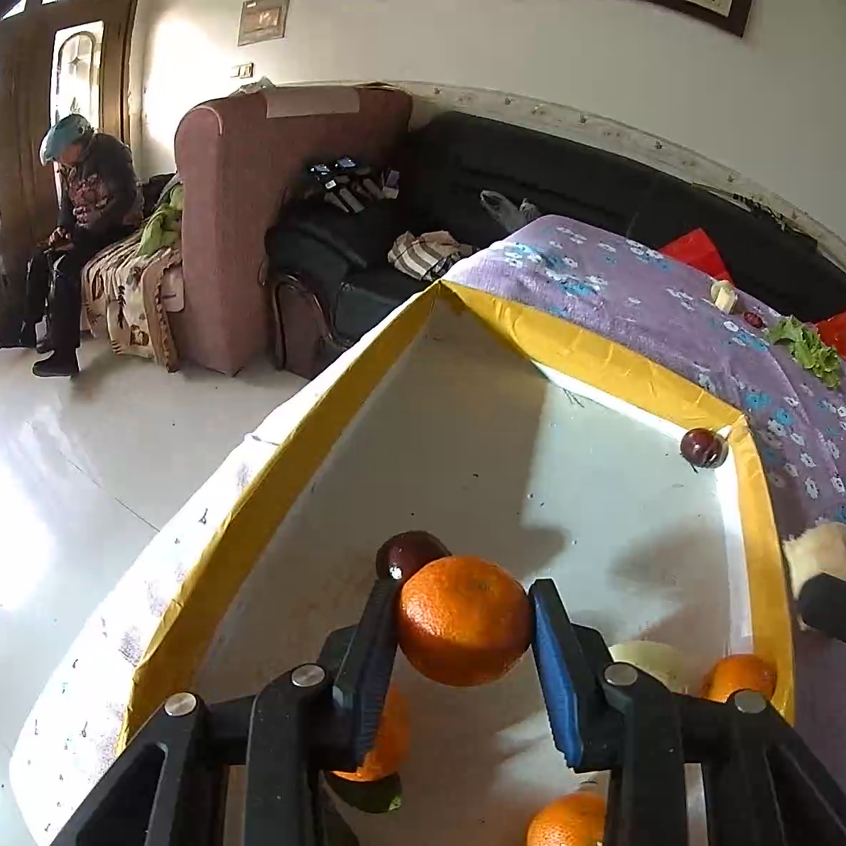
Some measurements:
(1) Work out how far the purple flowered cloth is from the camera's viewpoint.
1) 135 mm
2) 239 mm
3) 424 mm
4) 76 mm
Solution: 3
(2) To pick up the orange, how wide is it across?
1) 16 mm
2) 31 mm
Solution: 2
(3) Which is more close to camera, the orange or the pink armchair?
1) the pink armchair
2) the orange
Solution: 2
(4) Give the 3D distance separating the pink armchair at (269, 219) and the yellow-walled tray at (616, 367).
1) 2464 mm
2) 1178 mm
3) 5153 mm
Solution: 2
